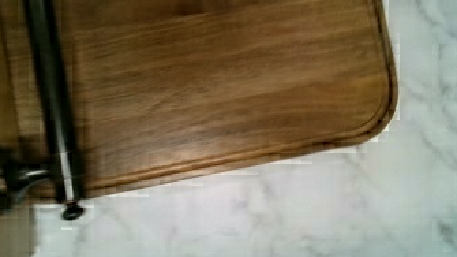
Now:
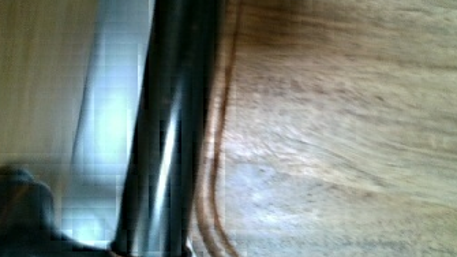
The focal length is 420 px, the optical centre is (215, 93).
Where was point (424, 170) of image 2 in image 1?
[104, 107]
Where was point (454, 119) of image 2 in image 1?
[111, 79]
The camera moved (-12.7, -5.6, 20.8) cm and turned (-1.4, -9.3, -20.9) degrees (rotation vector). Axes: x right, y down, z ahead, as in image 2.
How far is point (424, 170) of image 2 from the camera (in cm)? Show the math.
In image 1: (104, 107)
Lens distortion: small
Corrected for the turn = (104, 107) rotated by (1.4, 9.3, 20.9) degrees = (177, 69)
Shift in x = 177 - 424 = -247 px
Pixels from centre = 177 - 215 = -38 px
Depth = (focal length * move right - pixels from centre * move ahead) / shift = (420 * (-12.7) - (-38) * 20.8) / (-247) = (-5334 - (-790.4)) / (-247) = -4543.6 / (-247) = 18.4 cm
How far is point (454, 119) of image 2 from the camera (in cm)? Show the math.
In image 1: (111, 79)
Lens distortion: small
Corrected for the turn = (111, 79) rotated by (1.4, 9.3, 20.9) degrees = (193, 46)
Shift in x = 193 - 454 = -261 px
Pixels from centre = 193 - 215 = -22 px
Depth = (focal length * move right - pixels from centre * move ahead) / shift = (420 * (-12.7) - (-22) * 20.8) / (-261) = (-5334 - (-457.6)) / (-261) = -4876.4 / (-261) = 18.7 cm
